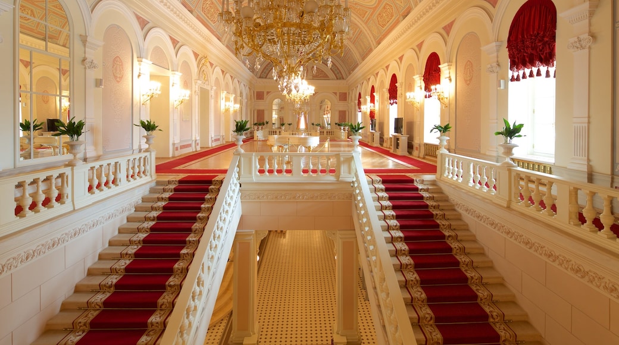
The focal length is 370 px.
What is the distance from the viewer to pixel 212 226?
17.3ft

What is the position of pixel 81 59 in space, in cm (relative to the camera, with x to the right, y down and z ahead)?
(-471, -233, 764)

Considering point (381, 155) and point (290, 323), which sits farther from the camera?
point (381, 155)

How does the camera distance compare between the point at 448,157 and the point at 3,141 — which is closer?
the point at 3,141

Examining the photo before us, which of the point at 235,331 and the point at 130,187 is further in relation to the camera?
the point at 235,331

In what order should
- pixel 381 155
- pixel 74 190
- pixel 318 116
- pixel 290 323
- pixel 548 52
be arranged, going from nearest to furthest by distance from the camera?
pixel 74 190, pixel 548 52, pixel 290 323, pixel 381 155, pixel 318 116

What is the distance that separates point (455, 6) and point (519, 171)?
6.72 m

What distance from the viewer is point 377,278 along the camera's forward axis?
5000 mm

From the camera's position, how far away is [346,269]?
8219 millimetres

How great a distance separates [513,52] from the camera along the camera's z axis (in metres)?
7.40

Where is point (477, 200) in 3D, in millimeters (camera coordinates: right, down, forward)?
(2811, 474, 6211)

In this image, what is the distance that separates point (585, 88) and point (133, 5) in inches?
401

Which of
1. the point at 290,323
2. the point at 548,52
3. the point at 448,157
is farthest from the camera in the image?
the point at 290,323

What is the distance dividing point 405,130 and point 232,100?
34.3ft

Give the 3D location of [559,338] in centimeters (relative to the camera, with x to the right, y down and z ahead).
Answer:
(293, 196, 435)

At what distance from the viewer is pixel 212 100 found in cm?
1705

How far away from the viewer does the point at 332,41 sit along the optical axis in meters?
7.28

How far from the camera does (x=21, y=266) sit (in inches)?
166

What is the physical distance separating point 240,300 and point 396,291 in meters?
5.10

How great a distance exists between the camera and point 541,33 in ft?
21.4

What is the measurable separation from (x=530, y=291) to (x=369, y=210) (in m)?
2.40

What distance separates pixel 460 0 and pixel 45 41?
31.0ft

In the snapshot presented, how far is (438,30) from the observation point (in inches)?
447
